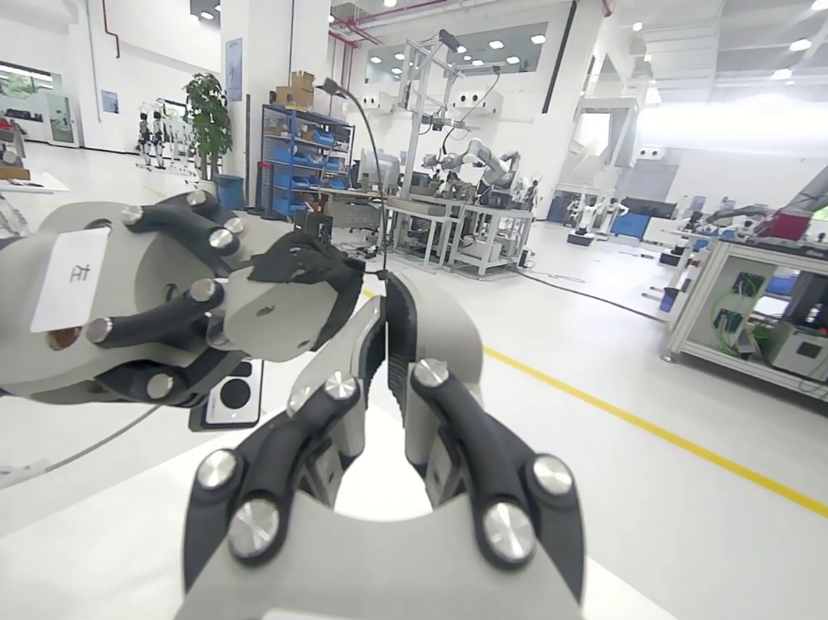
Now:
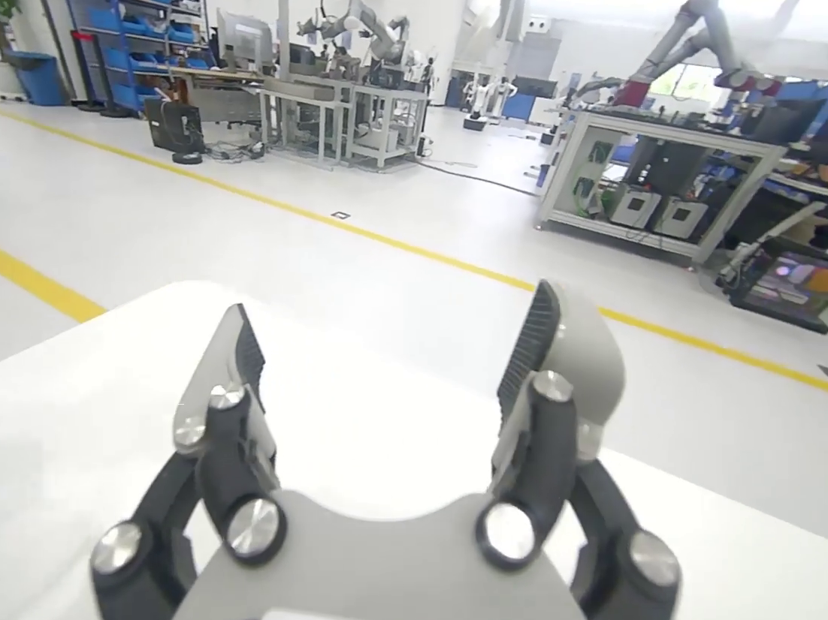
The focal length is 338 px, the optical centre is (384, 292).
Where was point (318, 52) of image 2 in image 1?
[431, 176]
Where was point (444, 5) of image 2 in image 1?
[553, 141]
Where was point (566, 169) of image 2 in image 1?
[702, 298]
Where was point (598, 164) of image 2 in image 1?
[746, 297]
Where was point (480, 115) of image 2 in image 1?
[586, 232]
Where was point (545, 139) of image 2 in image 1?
[666, 260]
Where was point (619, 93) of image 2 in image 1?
[766, 224]
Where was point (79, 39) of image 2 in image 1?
[261, 167]
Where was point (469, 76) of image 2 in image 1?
[575, 196]
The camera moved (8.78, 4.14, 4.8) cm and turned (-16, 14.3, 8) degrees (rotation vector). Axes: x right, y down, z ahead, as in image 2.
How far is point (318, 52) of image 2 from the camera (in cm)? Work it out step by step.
Same point in image 1: (431, 176)
Lens distortion: small
Corrected for the turn = (431, 176) rotated by (16, -14.3, -8) degrees = (320, 55)
Parallax in y = 55 - 52 = 3 px, too small to triangulate
Estimated depth ~ 381.9 cm
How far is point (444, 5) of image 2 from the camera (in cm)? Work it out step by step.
Same point in image 1: (553, 141)
Lens distortion: small
Corrected for the turn = (553, 141) rotated by (16, -14.3, -8) degrees = (448, 9)
Parallax in x = 448 - 444 = 4 px, too small to triangulate
Estimated depth ~ 543.9 cm
